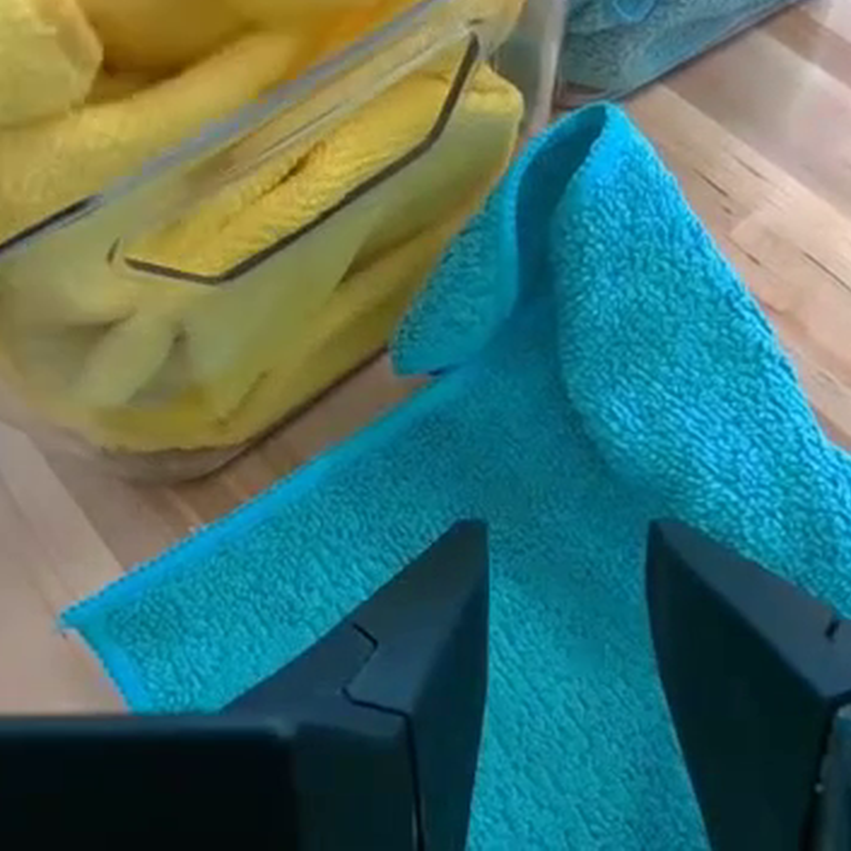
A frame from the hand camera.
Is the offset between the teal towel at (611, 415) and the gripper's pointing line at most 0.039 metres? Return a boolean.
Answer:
True
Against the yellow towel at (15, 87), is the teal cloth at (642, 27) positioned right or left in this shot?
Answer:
right
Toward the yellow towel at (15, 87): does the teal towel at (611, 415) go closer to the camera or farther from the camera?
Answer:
closer
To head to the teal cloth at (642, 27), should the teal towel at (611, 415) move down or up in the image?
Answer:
up
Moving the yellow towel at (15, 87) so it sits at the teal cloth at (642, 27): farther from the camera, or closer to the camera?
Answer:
farther
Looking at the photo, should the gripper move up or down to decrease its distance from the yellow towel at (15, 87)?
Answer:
up
